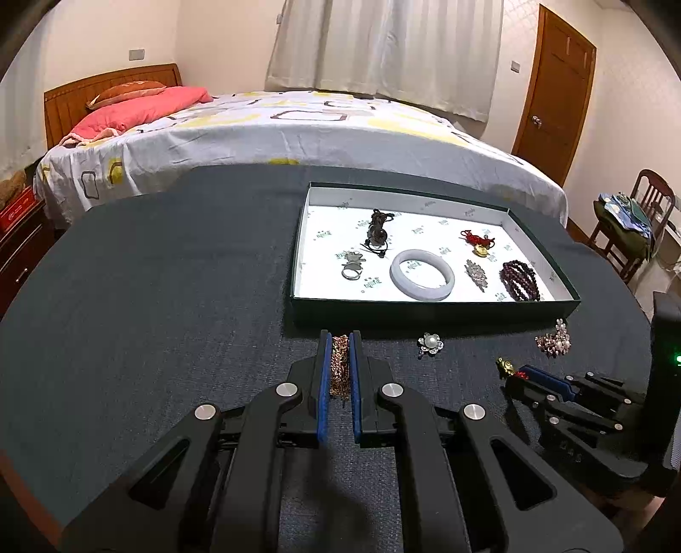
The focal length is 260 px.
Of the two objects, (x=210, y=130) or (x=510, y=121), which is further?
(x=510, y=121)

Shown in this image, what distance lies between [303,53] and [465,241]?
1.850 metres

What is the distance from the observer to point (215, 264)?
25.1cm

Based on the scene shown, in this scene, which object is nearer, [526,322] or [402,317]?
[402,317]

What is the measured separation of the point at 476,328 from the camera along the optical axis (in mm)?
221

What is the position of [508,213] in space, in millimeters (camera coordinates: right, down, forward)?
(279, -102, 365)

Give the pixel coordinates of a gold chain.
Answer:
(339,365)

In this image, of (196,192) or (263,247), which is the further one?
(196,192)

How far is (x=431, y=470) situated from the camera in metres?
0.044

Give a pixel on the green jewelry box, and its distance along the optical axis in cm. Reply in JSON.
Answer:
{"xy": [425, 307], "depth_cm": 19.3}

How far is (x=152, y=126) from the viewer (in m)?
0.625

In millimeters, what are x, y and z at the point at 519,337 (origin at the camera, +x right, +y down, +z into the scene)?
(180, 64, 215)

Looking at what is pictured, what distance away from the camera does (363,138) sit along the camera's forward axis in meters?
0.534

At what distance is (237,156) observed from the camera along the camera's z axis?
547 millimetres

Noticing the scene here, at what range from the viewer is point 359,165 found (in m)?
0.558

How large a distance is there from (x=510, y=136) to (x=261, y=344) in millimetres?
2459

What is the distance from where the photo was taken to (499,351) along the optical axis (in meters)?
0.203

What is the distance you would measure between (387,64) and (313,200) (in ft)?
5.737

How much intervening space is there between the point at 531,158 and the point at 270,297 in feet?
8.492
